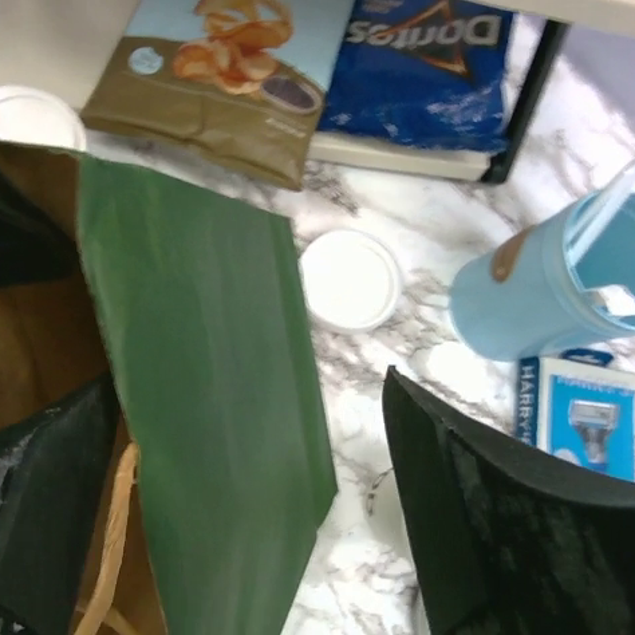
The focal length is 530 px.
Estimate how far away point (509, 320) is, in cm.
42.8
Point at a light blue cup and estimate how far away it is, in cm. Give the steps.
Location: (539, 312)
Opposite edges: (556, 214), (585, 345)
Size in pixels = sqrt((585 - 556)**2 + (345 - 214)**2) = 134 px
Physical size ~ 10.0 cm
Distance from the camera = focal length * physical size / size in pixels = 530 * 10.0 / 134 = 39.6 cm
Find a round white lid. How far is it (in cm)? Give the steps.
Location: (351, 276)
Opposite edges: (342, 230), (360, 331)
Size in pixels = sqrt((360 - 342)**2 + (331 - 230)**2) = 103 px
Physical size ~ 9.4 cm
Distance from the camera = focal length * physical size / size in pixels = 530 * 9.4 / 103 = 48.4 cm
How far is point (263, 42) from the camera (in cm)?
44.8
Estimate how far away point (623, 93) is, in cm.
58.0
